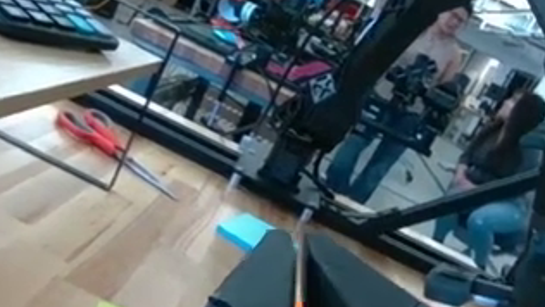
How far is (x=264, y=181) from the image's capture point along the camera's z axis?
0.766 metres

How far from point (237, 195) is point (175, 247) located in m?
0.211

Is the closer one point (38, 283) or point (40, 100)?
point (40, 100)

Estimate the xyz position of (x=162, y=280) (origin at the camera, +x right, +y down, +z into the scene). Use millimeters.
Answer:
(-91, 105, 456)

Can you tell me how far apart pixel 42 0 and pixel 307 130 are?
1.343 ft

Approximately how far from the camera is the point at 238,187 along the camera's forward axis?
29.60 inches

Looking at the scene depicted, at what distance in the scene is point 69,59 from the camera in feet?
1.260

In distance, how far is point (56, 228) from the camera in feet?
1.501

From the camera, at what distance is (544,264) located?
407 mm

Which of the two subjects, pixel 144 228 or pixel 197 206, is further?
pixel 197 206

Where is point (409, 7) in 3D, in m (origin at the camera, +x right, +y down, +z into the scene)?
(0.155, -0.165, 0.642)

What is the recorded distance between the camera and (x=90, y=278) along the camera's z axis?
41.4 centimetres

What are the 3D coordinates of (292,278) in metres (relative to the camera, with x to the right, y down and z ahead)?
(0.003, 0.019, 0.083)

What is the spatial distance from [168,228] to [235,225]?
93 mm

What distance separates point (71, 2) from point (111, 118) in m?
0.349

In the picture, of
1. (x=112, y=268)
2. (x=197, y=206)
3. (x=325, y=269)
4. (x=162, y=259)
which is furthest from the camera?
(x=197, y=206)

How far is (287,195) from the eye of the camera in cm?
75.8

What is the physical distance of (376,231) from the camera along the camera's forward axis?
2.583ft

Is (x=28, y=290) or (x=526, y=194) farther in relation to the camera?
(x=526, y=194)

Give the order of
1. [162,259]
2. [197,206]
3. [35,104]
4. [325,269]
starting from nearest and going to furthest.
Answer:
[325,269] → [35,104] → [162,259] → [197,206]

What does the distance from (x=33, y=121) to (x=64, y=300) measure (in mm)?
329

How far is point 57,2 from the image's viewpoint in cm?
43.8

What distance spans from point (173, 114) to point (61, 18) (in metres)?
0.480
